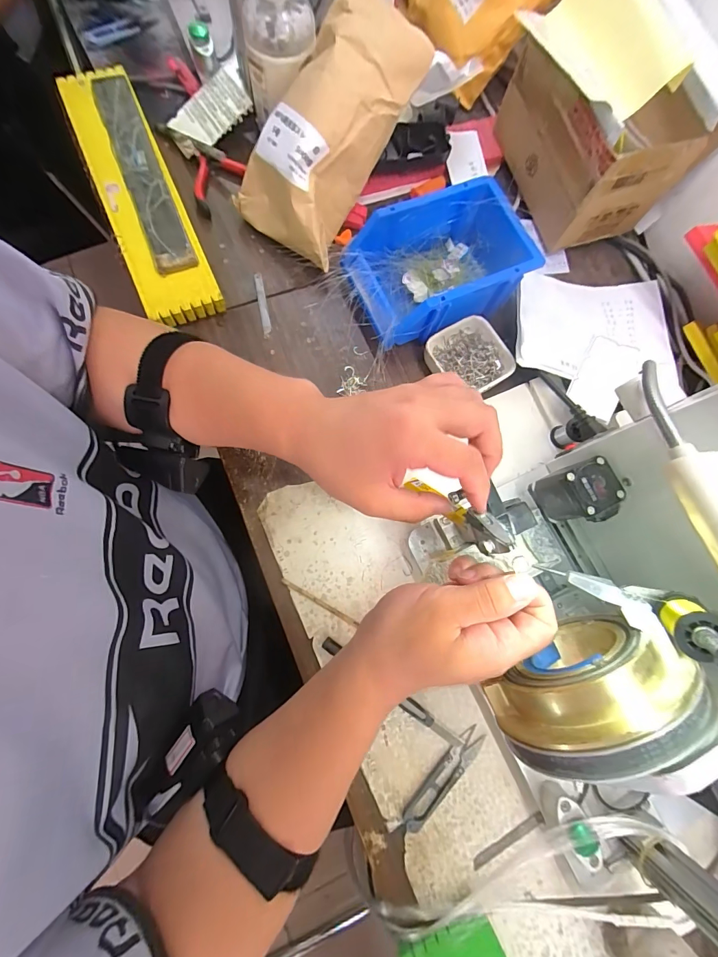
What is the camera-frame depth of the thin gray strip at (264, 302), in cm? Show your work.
Edge pixels: (257, 273), (269, 337)
True size across the line of sight ≈ 7.5 cm
Size in pixels = √((269 − 257)² + (337 − 273)²) = 65 px
Focal length ≈ 380 px
Distance = focal length × true size / size in pixels = 380 × 7.5 / 65 = 43.8 cm
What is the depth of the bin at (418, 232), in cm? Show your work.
Edge pixels: (355, 295), (522, 227)
True size across the line of sight ≈ 19.9 cm
Size in pixels = √((522 − 355)² + (295 − 227)²) = 180 px
Distance = focal length × true size / size in pixels = 380 × 19.9 / 180 = 42.0 cm
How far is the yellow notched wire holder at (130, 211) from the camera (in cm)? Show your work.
Edge pixels: (88, 71), (191, 322)
True size across the line of sight ≈ 32.1 cm
Size in pixels = √((191 − 88)² + (322 − 71)²) = 271 px
Distance = focal length × true size / size in pixels = 380 × 32.1 / 271 = 45.0 cm
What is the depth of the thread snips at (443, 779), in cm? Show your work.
Edge pixels: (480, 734), (404, 832)
True size across the line of sight ≈ 11.5 cm
Size in pixels = √((480 − 404)² + (832 − 734)²) = 124 px
Distance = focal length × true size / size in pixels = 380 × 11.5 / 124 = 35.2 cm
